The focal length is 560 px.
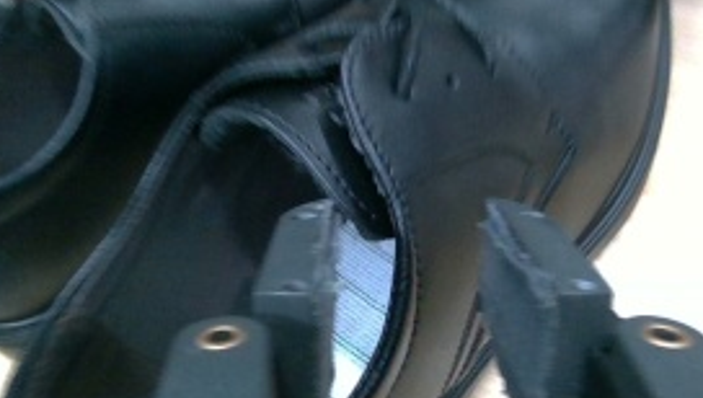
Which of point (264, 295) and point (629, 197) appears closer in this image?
point (264, 295)

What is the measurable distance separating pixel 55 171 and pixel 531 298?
0.485 ft

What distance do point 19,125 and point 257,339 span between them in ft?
0.60

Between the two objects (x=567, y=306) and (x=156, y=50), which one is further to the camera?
(x=156, y=50)

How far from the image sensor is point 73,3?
0.567 feet

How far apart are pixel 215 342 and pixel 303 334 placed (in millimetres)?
11

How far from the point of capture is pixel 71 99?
210mm

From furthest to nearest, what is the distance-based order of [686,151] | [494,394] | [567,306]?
[686,151] > [494,394] > [567,306]

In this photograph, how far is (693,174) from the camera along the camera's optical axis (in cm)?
19.4

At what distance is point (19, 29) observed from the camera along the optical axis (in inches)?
7.93

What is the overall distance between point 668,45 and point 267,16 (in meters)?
0.15

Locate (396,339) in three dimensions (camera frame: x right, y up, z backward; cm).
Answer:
(0.8, -2.6, -10.1)

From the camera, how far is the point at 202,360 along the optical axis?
2.61 inches

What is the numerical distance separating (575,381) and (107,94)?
0.15 meters

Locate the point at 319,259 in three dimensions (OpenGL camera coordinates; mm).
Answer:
(-5, -9, -82)

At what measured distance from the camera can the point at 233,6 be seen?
0.19m

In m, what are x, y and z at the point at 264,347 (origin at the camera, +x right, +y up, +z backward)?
(-0.011, -0.018, -0.068)

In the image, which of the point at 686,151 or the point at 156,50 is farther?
the point at 686,151

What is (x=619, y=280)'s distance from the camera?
182 mm

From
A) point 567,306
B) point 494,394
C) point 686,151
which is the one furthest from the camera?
point 686,151

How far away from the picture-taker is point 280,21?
0.20m

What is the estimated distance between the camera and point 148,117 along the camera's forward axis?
183mm
